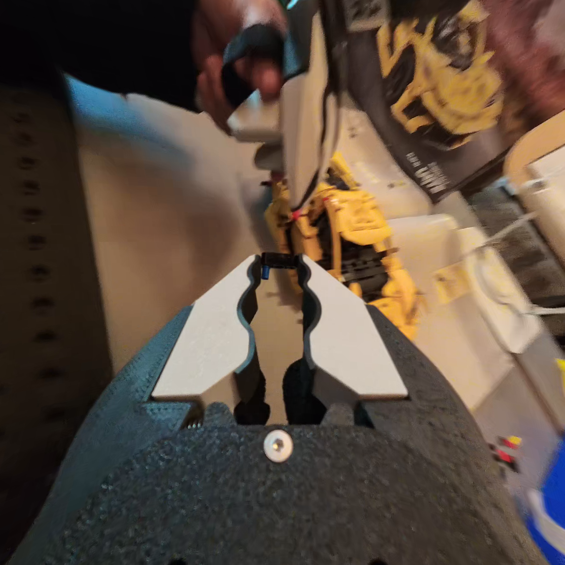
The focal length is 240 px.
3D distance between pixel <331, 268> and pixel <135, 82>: 23.6 cm.
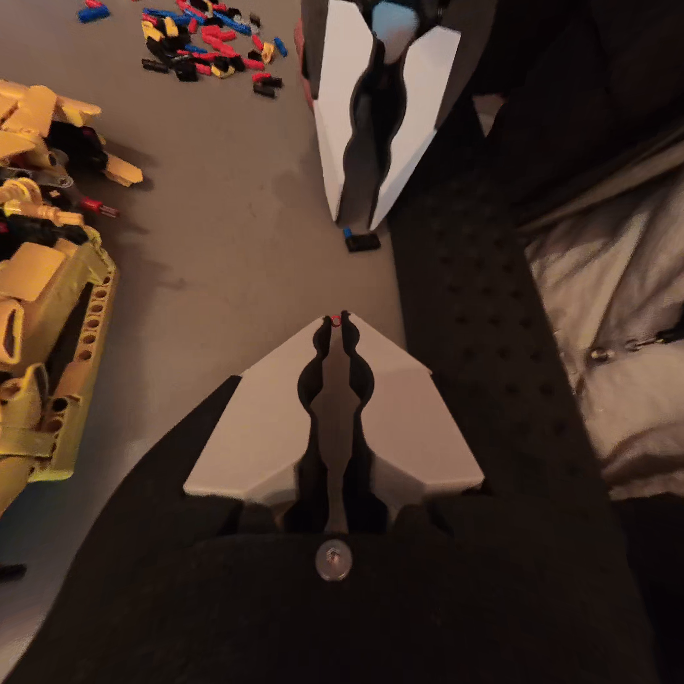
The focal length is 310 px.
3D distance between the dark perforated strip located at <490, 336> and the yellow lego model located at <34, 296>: 21.3 cm.
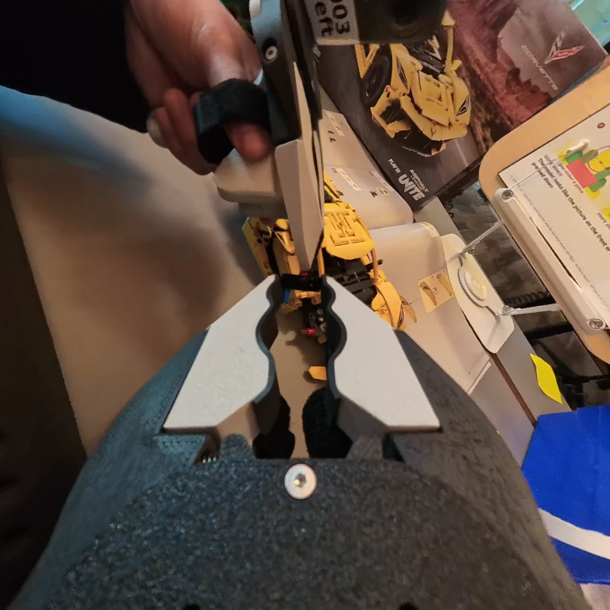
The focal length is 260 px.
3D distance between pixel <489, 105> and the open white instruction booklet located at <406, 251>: 24.3 cm.
